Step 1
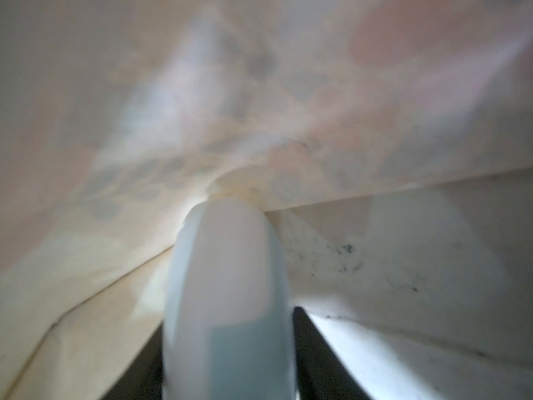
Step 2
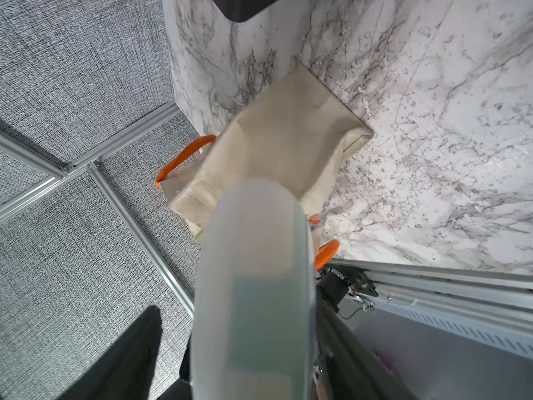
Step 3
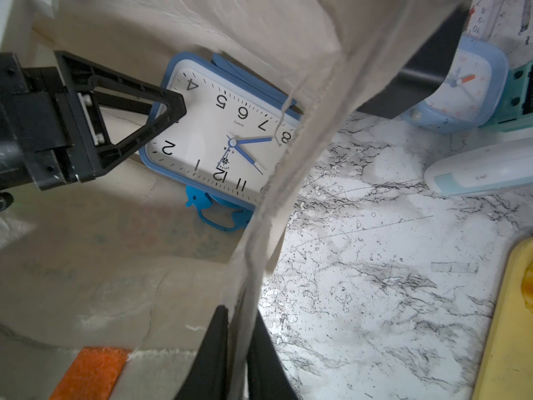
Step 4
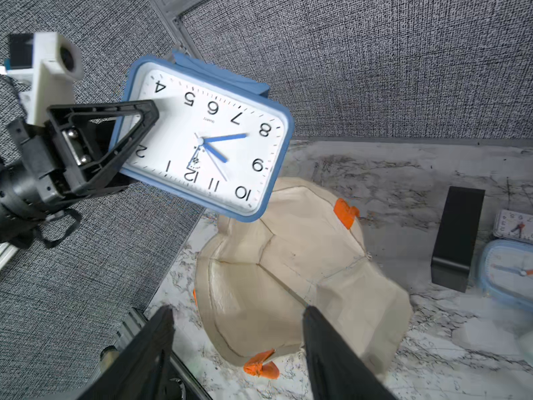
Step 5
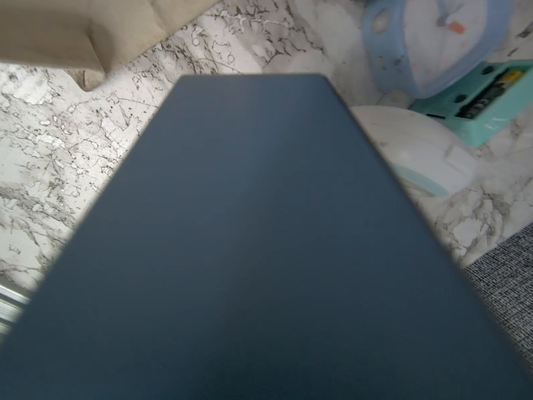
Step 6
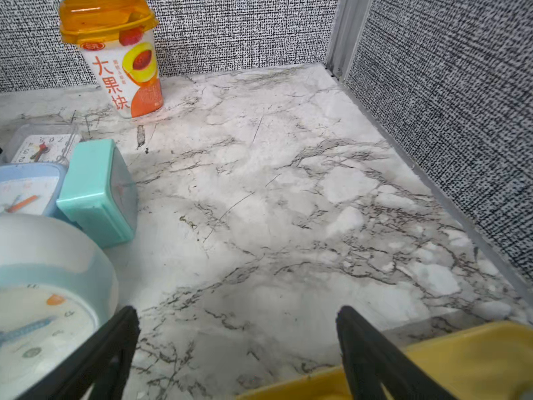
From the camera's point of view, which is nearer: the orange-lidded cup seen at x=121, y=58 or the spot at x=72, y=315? The spot at x=72, y=315.
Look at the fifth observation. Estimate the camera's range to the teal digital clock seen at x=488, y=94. Around 21.2cm.
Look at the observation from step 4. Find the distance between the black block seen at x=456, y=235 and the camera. Around 39.4cm.
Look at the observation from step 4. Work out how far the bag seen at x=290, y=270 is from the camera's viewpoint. Around 52.3cm.
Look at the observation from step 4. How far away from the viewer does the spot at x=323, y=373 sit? Around 8.2cm.
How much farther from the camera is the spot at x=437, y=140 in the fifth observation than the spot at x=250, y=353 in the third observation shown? 8.4cm.
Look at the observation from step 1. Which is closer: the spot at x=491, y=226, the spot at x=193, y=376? The spot at x=193, y=376.
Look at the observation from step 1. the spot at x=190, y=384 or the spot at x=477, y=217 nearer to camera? The spot at x=190, y=384.
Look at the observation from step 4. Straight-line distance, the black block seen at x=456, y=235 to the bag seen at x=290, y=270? Around 29.2cm.
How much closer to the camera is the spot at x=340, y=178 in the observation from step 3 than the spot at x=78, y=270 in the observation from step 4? 26.1cm.
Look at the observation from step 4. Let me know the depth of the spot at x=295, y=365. Around 46.9cm.
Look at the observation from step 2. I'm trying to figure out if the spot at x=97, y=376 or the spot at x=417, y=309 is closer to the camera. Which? The spot at x=97, y=376.
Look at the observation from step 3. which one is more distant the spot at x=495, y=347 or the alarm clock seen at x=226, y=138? The spot at x=495, y=347.
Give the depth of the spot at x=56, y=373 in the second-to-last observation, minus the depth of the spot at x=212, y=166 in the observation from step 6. -21.1cm.
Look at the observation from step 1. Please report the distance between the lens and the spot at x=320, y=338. Around 7.7cm.
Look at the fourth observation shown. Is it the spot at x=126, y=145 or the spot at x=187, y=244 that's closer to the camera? The spot at x=126, y=145.
